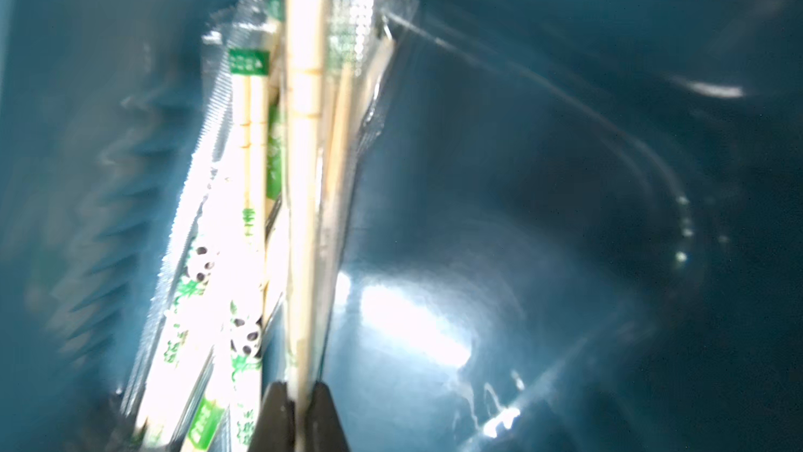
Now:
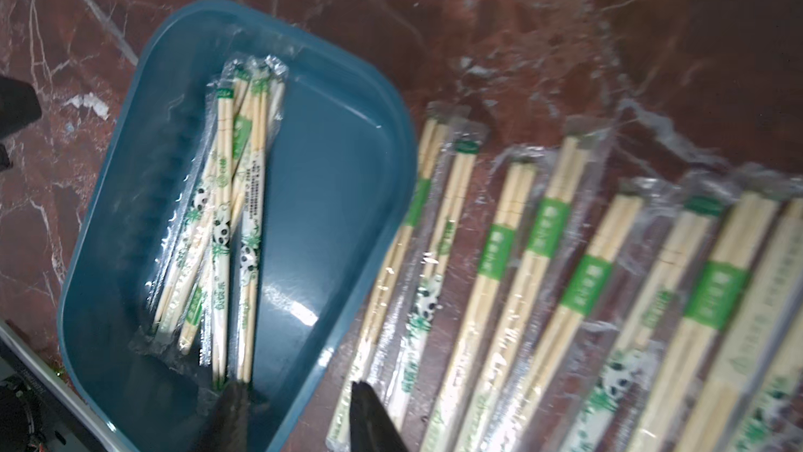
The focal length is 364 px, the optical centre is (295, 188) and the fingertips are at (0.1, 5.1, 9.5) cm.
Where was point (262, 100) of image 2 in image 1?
[342, 82]
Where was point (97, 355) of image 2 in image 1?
out of view
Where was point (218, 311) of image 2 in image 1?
[242, 446]
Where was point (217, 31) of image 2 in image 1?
out of view
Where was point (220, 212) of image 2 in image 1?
[244, 306]
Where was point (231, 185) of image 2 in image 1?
[265, 252]
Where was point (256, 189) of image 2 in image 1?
[321, 271]
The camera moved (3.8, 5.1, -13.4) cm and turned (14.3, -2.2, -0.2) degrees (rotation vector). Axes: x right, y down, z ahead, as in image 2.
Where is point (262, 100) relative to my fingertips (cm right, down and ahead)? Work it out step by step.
Match in image 1: (342, 82)
Lens distortion: small
Without the rotation = (342, 82) rotated by (-14.3, 2.2, 0.2) degrees = (354, 176)
Shift in x = 354 - 262 = 92 px
Pixels from centre = 354 - 295 = 59 px
Depth = (focal length * move right - pixels from centre * move ahead) / shift = (364 * 3.8 - 59 * (-13.4)) / 92 = (1383.2 - (-790.6)) / 92 = 2173.8 / 92 = 23.6 cm
Right of the camera ~ -2.1 cm
Down from the camera ~ -5.3 cm
Offset = (right, down, depth) - fingertips = (-2.1, -5.3, 23.6) - (0.1, 5.1, 9.5) = (-2.2, -10.4, 14.1) cm
Would closing now pinch that exact spot? no
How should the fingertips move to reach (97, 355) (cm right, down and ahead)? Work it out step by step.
Match in image 1: out of view, so can't triangulate
Depth ~ 25.1 cm
Right of the camera ~ -13.6 cm
Down from the camera ~ 10.7 cm
Offset = (right, down, depth) - fingertips = (-13.6, 10.7, 25.1) - (0.1, 5.1, 9.5) = (-13.7, 5.6, 15.6) cm
Would closing now pinch that exact spot? no
